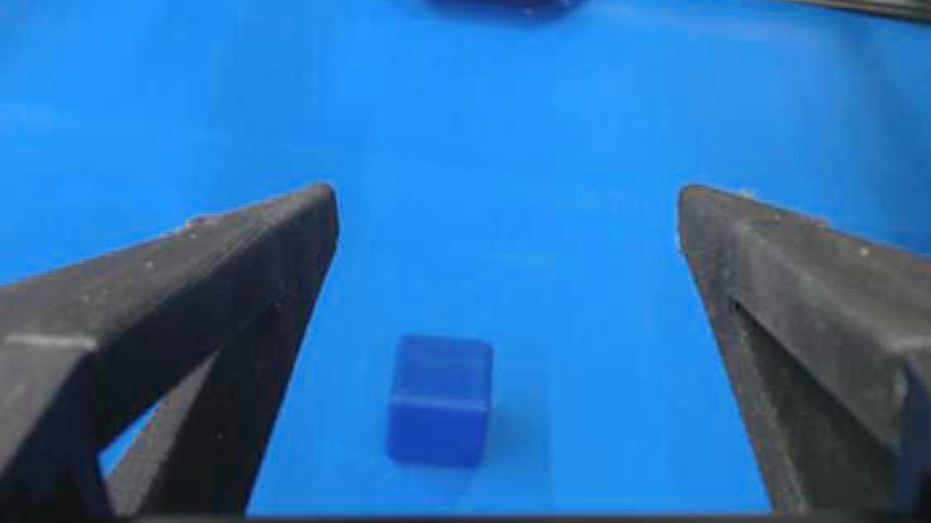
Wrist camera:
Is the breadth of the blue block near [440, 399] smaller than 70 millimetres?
yes
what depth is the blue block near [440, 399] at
16.6 inches
